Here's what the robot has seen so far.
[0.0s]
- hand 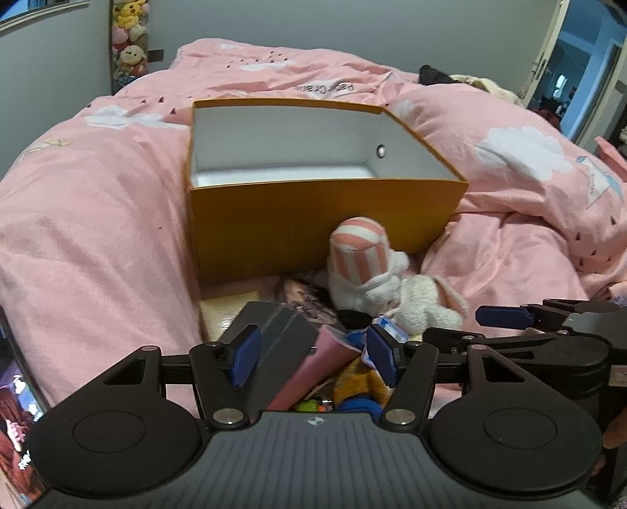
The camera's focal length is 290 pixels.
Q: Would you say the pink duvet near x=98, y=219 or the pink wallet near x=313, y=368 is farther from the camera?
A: That would be the pink wallet.
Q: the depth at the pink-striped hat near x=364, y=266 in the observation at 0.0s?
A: About 25.8 cm.
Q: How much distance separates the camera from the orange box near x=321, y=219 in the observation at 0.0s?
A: Around 26.2 cm.
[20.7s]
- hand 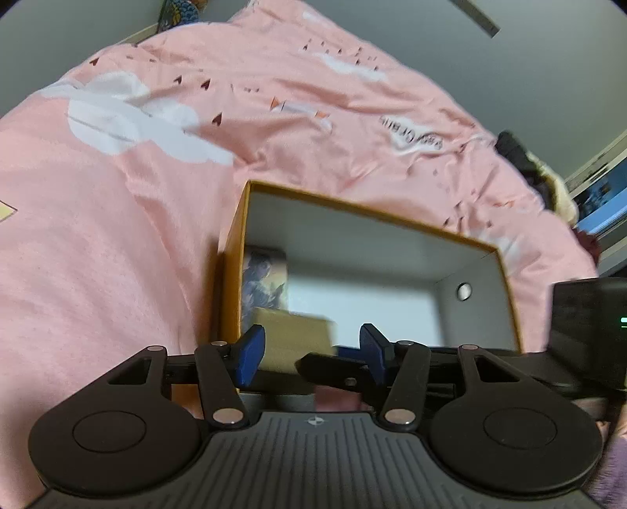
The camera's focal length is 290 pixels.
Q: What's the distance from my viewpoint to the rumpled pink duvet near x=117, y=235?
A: 13.8 cm or so.
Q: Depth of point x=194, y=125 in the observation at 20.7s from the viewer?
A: Looks like 26.6 cm.
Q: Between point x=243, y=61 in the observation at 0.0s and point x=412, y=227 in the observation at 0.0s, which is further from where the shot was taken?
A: Point x=243, y=61 in the observation at 0.0s is further.
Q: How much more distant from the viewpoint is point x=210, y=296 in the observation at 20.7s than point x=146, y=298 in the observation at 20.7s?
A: The gap is 8.6 cm.
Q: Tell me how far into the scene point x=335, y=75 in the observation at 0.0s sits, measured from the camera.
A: Approximately 68.1 cm.
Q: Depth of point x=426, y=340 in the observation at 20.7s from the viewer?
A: It's about 34.1 cm away.
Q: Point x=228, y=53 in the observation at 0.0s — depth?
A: Roughly 78.4 cm from the viewpoint.
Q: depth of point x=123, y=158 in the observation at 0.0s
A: The depth is 21.0 cm.
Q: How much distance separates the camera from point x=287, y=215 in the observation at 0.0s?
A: I'd say 24.4 cm.
